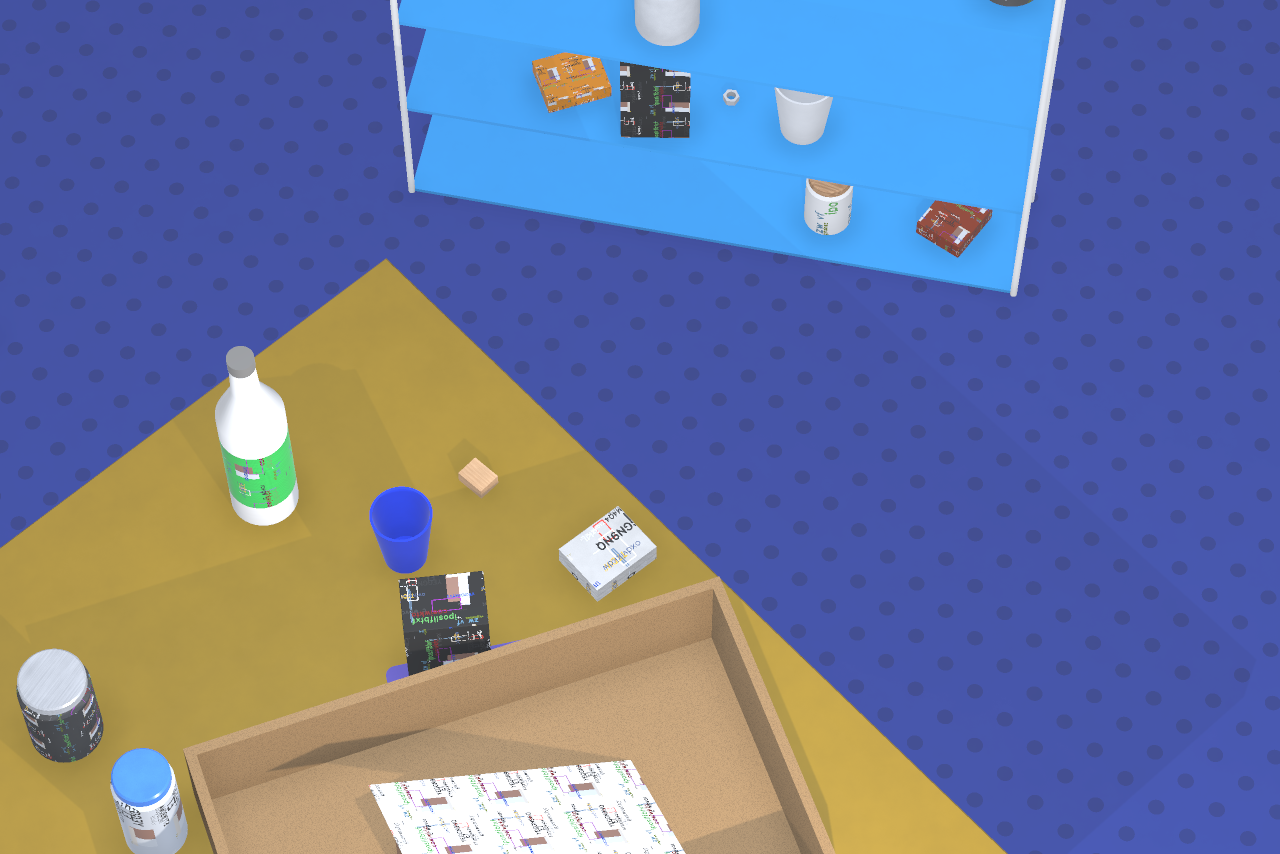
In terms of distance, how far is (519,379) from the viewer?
522.9 cm

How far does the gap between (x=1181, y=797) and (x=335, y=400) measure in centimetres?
129.1

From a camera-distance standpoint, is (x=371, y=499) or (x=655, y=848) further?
(x=371, y=499)

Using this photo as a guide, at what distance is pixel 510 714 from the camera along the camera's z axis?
414.9cm

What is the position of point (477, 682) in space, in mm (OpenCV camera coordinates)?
(-174, 273, 4086)

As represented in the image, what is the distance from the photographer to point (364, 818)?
4.088 meters

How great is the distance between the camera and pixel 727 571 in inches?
200.00

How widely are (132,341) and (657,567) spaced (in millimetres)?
1276

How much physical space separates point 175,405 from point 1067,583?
4.044 ft

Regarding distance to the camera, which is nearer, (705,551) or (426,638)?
(426,638)

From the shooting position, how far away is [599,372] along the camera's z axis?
17.172 feet

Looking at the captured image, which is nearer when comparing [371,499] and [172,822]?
[172,822]

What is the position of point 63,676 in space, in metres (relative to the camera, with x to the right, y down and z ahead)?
(-0.609, 0.264, 4.032)

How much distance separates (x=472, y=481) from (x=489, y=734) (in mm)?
308

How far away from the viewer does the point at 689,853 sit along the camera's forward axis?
13.344 ft

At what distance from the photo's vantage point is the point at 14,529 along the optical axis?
5.114m

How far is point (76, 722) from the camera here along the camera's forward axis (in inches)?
159.43
